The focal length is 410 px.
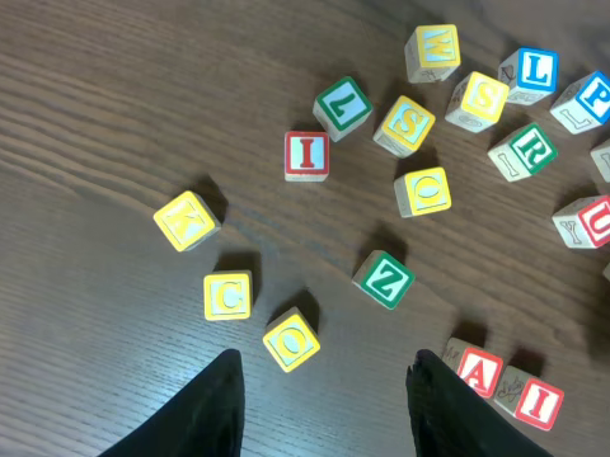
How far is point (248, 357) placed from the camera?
0.30 metres

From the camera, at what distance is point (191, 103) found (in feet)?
1.01

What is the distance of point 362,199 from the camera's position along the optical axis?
313 millimetres

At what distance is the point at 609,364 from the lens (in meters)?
0.32

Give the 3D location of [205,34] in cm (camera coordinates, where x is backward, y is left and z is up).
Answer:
(-31.1, 7.4, 14.5)

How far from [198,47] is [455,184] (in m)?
0.22

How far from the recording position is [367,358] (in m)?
0.31

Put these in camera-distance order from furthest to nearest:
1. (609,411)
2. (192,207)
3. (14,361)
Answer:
(609,411)
(14,361)
(192,207)

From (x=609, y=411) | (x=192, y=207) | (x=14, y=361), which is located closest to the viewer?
(x=192, y=207)

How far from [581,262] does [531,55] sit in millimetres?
166

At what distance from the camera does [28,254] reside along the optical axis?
0.30m

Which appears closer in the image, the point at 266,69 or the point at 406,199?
the point at 406,199

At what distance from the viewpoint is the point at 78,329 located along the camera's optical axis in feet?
0.98

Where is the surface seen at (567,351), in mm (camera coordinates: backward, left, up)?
(-318, -209, -98)

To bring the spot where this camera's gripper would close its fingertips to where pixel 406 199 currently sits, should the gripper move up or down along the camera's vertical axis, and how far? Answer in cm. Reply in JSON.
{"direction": "up", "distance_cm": 5.4}

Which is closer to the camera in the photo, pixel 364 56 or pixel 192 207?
pixel 192 207

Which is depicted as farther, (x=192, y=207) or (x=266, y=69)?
(x=266, y=69)

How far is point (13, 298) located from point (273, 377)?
19.2 centimetres

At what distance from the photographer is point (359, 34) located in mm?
317

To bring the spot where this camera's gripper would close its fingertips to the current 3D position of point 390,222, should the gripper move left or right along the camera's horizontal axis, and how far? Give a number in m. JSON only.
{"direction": "right", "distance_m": 0.062}

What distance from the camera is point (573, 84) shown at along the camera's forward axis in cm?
31.1

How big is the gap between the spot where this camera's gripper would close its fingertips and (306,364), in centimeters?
22.2

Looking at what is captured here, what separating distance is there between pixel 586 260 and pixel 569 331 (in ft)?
0.19

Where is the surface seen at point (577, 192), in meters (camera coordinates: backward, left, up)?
(-0.322, -0.220, 0.029)

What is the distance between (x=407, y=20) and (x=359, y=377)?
278 mm

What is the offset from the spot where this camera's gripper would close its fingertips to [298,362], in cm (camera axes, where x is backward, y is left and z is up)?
(-18.2, 0.8, -5.6)

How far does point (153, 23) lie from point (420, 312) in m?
0.29
